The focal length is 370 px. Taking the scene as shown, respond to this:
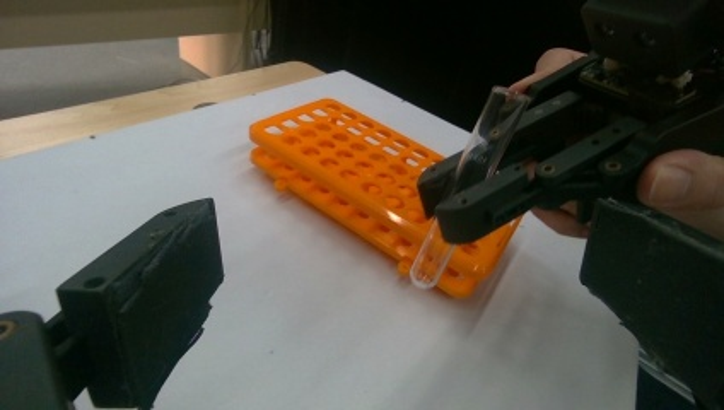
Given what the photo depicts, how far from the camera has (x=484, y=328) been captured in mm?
282

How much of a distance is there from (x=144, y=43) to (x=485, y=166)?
2.607m

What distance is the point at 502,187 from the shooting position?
5.94 inches

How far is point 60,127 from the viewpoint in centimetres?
39.0

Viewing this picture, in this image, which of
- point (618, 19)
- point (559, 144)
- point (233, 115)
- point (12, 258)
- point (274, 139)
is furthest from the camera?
point (233, 115)

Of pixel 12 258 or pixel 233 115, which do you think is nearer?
pixel 12 258

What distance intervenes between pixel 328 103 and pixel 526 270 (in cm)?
26.7

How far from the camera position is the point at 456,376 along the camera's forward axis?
24.7 centimetres

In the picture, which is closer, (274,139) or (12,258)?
(12,258)

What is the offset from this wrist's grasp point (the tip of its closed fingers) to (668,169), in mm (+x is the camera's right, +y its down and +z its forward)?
(108, -15, 29)

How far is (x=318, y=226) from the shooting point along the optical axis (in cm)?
32.9

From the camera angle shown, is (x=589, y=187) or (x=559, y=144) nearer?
(x=589, y=187)

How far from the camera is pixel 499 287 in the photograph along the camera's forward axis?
0.319 m

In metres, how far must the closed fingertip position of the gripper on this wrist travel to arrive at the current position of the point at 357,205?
0.190

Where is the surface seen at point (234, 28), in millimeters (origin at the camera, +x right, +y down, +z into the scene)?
(-590, -822, 1713)

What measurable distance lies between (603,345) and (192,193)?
365mm

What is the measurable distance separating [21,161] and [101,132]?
96 millimetres

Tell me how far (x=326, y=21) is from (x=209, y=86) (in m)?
0.986

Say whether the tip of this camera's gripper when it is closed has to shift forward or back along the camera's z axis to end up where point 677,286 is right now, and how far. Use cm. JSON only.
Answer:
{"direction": "back", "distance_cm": 4.2}

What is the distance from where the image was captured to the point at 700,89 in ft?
0.489

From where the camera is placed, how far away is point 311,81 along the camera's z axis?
22.45 inches

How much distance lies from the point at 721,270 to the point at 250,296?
0.815 ft

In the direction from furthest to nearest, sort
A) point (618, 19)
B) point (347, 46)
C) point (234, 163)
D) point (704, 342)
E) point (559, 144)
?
1. point (347, 46)
2. point (234, 163)
3. point (559, 144)
4. point (618, 19)
5. point (704, 342)

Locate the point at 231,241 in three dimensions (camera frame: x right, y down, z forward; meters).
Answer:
(-0.104, 0.029, 0.295)

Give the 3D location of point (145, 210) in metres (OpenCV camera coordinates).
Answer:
(-0.176, 0.005, 0.300)

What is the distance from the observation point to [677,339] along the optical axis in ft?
0.229

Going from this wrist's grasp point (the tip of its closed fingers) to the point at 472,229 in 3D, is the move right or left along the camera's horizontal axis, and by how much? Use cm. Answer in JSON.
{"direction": "right", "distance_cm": 3.6}
